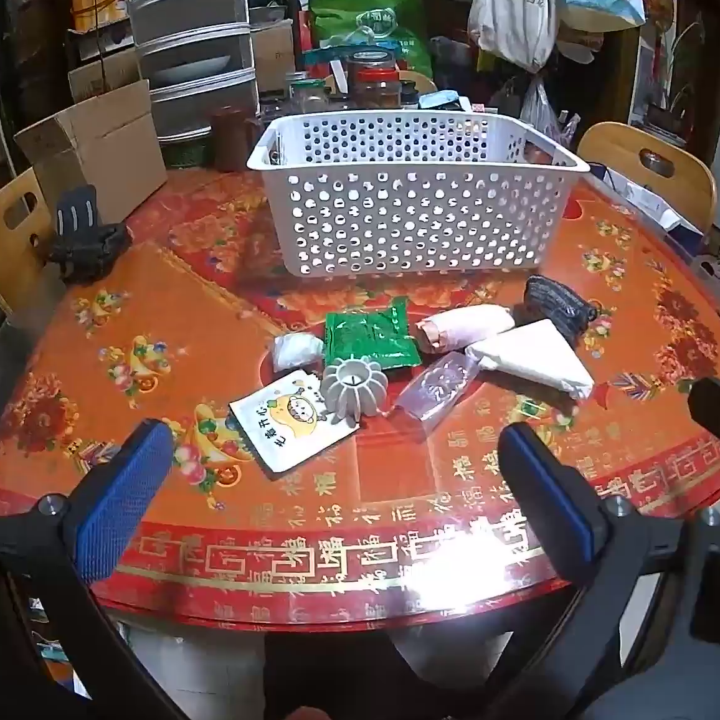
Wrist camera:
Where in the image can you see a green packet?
<369, 337>
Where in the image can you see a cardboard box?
<97, 149>
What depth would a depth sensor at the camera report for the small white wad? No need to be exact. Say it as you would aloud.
twenty-seven centimetres
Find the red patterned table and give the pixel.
<109, 317>
